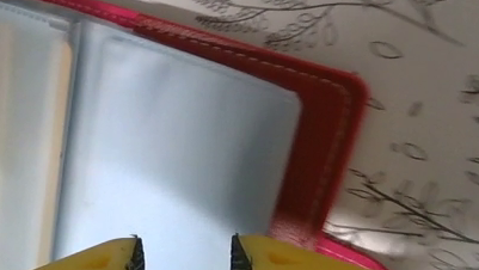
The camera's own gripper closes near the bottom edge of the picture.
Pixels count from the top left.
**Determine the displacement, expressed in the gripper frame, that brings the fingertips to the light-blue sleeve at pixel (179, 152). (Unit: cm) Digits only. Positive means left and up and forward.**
(0.2, 0.6, 2.8)

